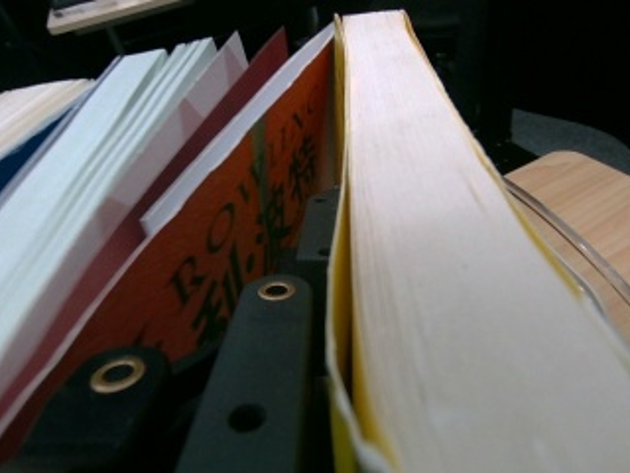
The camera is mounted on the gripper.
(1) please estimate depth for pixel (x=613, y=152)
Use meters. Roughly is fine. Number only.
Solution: 1.2
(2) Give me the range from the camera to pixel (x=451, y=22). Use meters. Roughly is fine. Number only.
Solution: 1.5
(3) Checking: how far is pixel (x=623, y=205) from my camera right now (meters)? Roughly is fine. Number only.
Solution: 0.4
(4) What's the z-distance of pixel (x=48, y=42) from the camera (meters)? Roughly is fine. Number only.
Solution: 1.3
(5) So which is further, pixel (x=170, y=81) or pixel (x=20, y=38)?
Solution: pixel (x=20, y=38)
